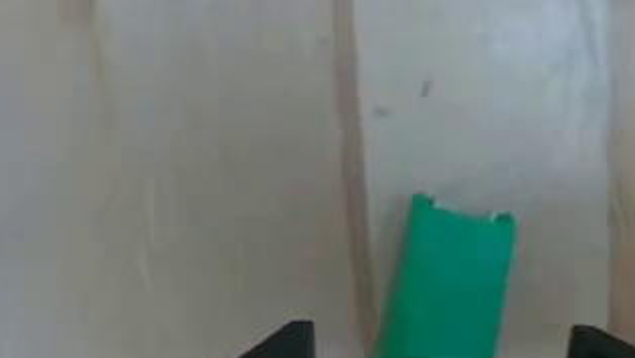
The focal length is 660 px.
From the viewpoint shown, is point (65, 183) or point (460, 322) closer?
point (460, 322)

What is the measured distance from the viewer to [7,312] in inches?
4.92

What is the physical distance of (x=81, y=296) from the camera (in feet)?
0.41

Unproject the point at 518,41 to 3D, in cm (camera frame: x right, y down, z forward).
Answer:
(3.5, -2.4, 11.2)

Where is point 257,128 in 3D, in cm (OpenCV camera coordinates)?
(-1.0, -0.9, 11.8)

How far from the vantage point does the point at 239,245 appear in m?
0.12

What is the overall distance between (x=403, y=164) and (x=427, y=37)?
2.2 centimetres

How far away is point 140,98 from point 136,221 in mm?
22

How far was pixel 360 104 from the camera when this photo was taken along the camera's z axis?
0.380 feet

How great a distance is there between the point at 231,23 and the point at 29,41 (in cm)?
3.5

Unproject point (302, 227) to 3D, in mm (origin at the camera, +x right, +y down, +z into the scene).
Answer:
(-2, 9, 119)

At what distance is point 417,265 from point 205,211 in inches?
1.59

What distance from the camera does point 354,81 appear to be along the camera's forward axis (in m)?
0.12

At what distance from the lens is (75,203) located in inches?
4.80

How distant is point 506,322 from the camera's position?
11.7 cm

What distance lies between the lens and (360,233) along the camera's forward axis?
0.12 meters

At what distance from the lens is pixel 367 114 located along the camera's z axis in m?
0.12

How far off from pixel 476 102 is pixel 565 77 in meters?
0.02

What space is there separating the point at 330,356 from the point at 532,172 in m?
0.05
